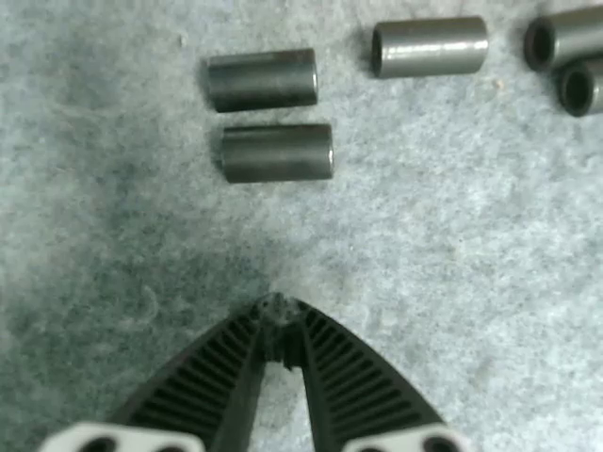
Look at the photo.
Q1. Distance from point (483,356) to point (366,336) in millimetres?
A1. 38

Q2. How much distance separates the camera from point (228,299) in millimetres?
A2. 136

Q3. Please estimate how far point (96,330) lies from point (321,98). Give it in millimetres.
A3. 106

